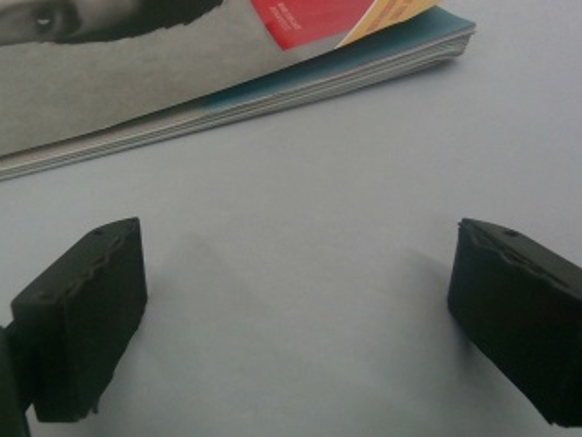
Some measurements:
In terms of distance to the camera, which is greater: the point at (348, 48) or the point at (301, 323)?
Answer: The point at (348, 48), I'd say.
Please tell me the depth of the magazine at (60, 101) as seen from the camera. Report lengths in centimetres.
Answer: Close to 13.0 centimetres.
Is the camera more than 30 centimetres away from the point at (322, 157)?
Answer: nope
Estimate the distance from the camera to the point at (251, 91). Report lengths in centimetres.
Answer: 13.3 centimetres, roughly.
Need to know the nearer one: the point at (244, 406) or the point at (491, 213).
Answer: The point at (244, 406).
